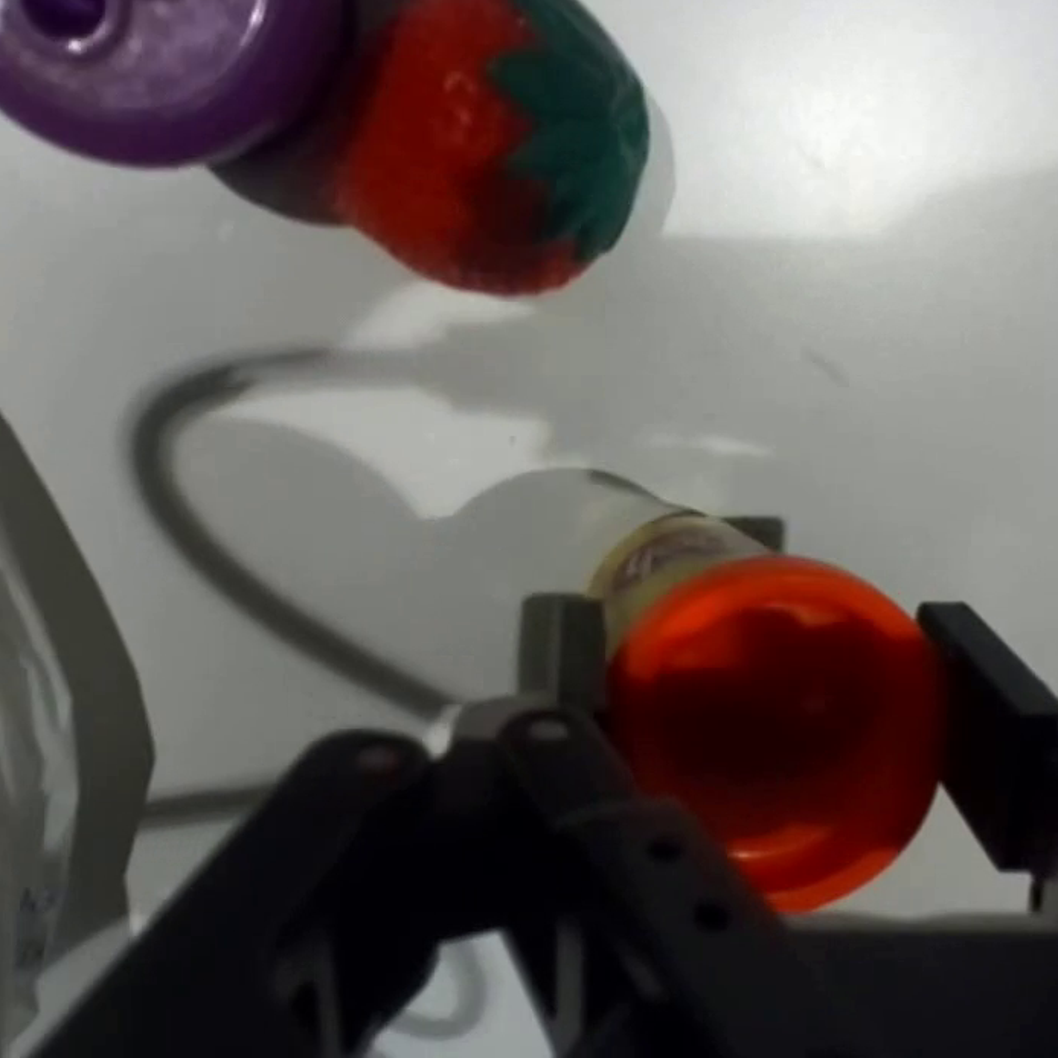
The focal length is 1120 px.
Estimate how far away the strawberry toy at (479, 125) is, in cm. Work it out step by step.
Physical span ≈ 3.9 cm
Endpoints: (368, 83), (638, 186)
Span in the image = sqrt((638 - 368)^2 + (186 - 83)^2) = 289 px
Distance from the camera = focal length * physical span / span in the image = 1120 * 3.9 / 289 = 15.1 cm
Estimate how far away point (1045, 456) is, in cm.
21.4
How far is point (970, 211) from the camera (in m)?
0.20
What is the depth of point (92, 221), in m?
0.18
